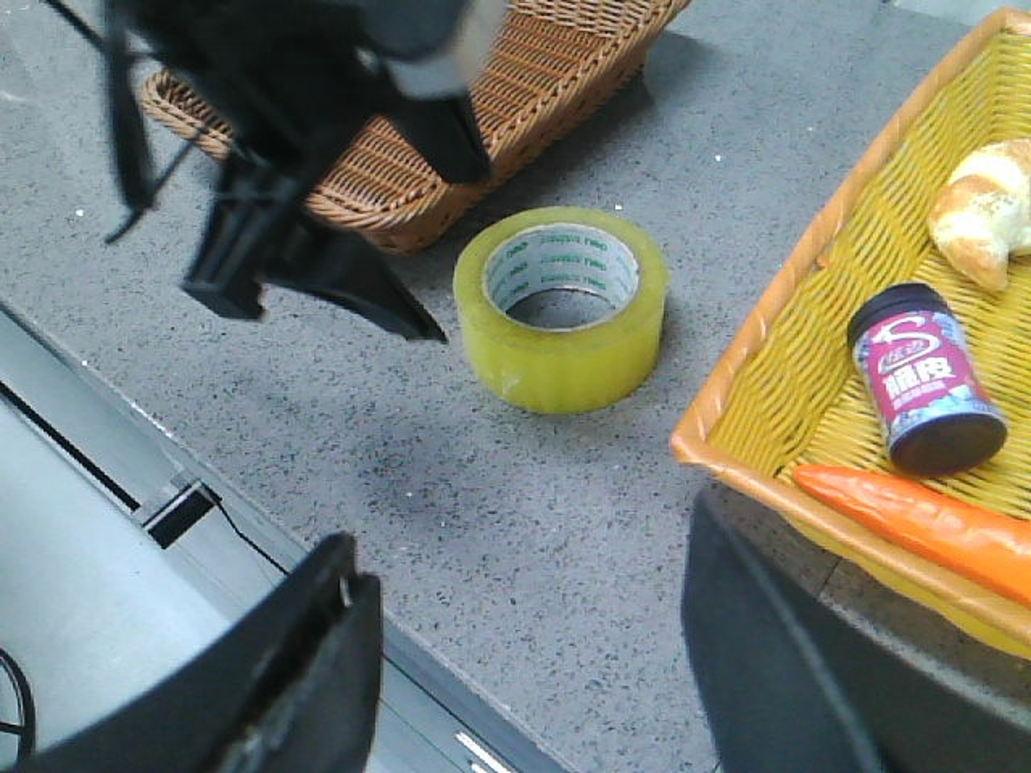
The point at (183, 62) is 218 mm above the table.
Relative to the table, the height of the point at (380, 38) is 225 mm.
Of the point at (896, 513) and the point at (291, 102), the point at (896, 513) is lower.
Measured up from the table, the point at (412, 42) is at 225 mm.
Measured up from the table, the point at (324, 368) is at 0 mm.
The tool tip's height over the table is 223 mm.
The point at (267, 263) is 157 mm above the table.
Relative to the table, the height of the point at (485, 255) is 47 mm.
